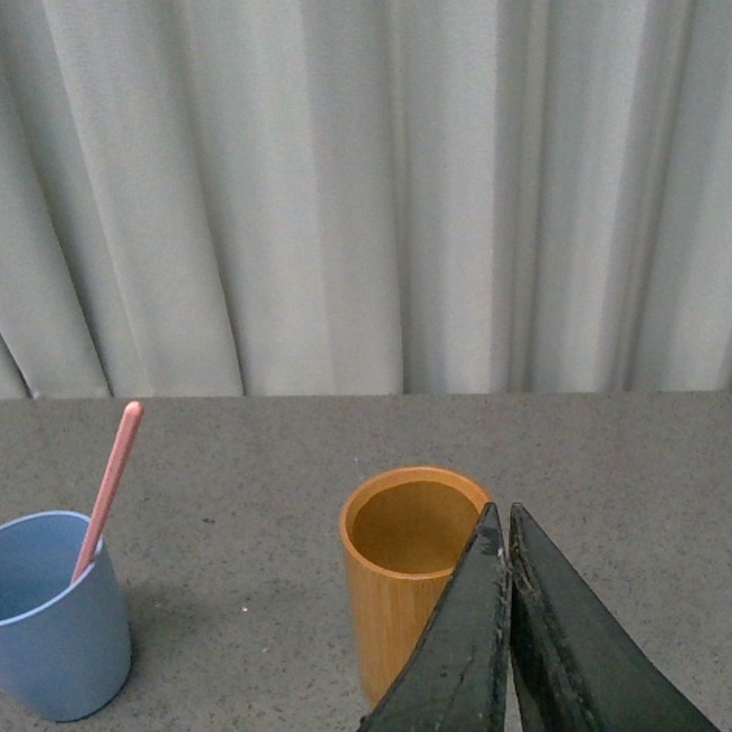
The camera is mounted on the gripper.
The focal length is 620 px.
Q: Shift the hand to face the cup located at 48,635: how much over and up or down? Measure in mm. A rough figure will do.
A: left by 203, then down by 195
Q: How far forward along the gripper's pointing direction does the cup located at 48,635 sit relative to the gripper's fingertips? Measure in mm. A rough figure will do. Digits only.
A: 125
